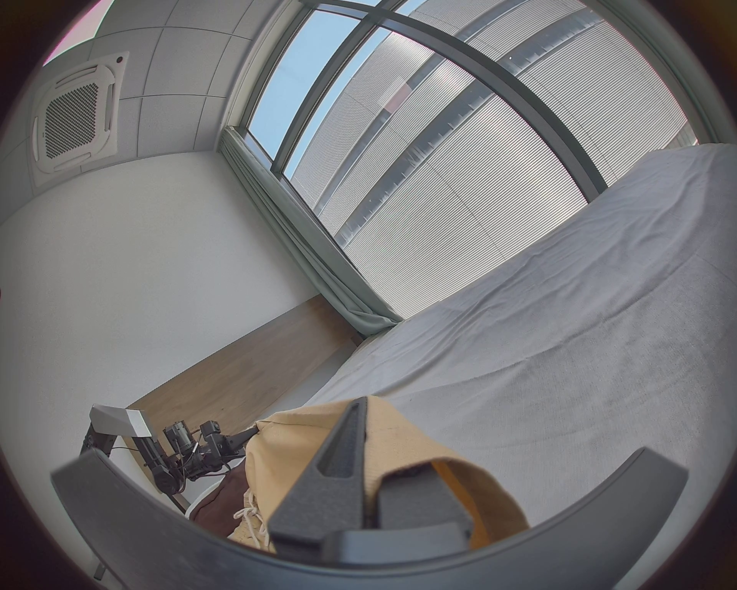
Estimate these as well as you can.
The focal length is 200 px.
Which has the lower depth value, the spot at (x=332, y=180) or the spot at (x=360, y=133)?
The spot at (x=360, y=133) is in front.

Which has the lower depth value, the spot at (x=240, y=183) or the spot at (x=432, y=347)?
The spot at (x=432, y=347) is in front.

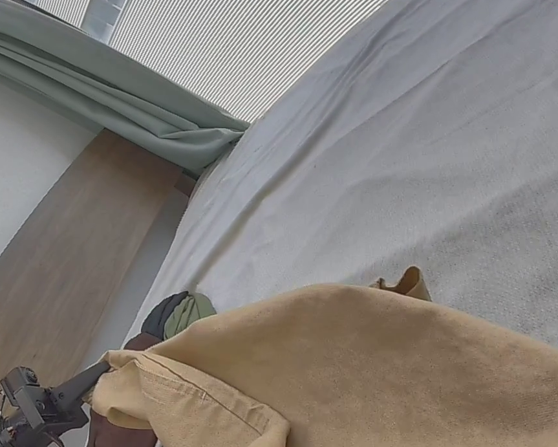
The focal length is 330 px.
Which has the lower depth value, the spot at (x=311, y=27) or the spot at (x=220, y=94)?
The spot at (x=311, y=27) is in front.

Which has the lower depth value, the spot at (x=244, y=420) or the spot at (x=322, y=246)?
The spot at (x=244, y=420) is in front.

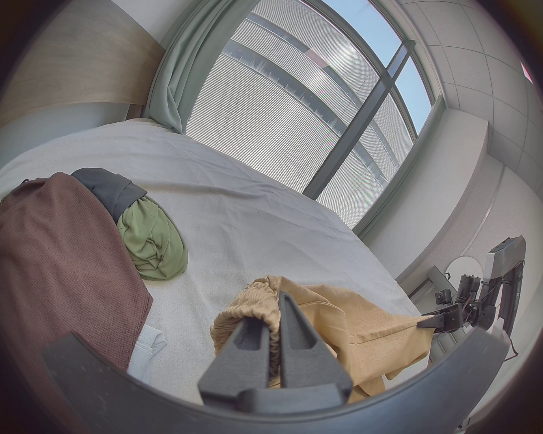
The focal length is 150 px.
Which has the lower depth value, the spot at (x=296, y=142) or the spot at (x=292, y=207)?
The spot at (x=292, y=207) is in front.

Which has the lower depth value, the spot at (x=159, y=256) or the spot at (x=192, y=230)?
The spot at (x=159, y=256) is in front.

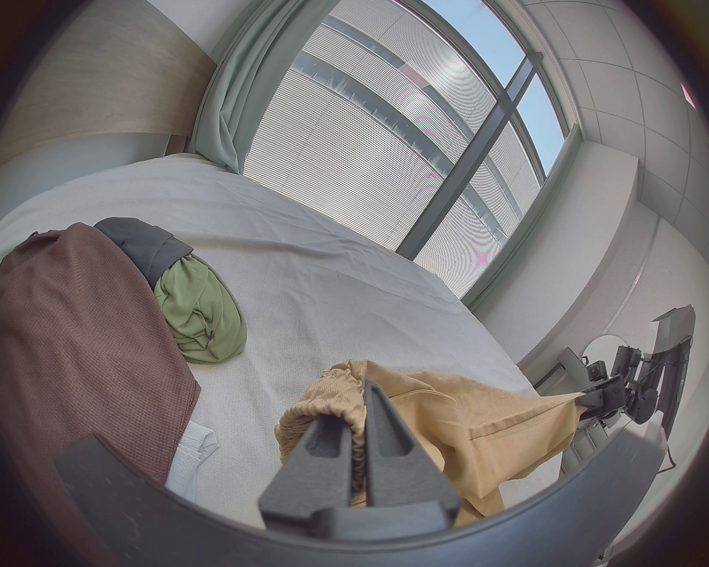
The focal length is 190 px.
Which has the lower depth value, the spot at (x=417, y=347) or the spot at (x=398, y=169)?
The spot at (x=417, y=347) is in front.

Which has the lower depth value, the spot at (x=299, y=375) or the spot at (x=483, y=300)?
The spot at (x=299, y=375) is in front.

